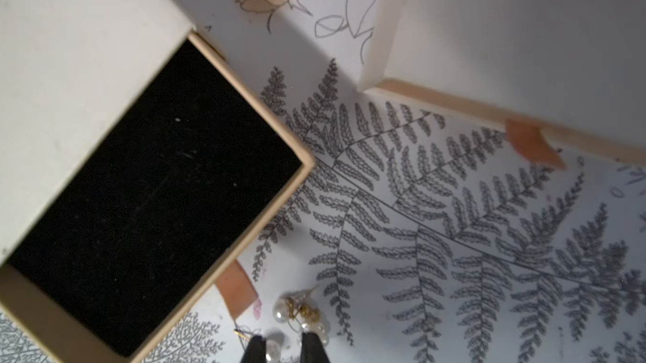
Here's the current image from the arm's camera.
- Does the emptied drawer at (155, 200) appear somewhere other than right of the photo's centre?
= yes
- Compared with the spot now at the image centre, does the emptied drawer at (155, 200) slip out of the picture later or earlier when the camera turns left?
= later
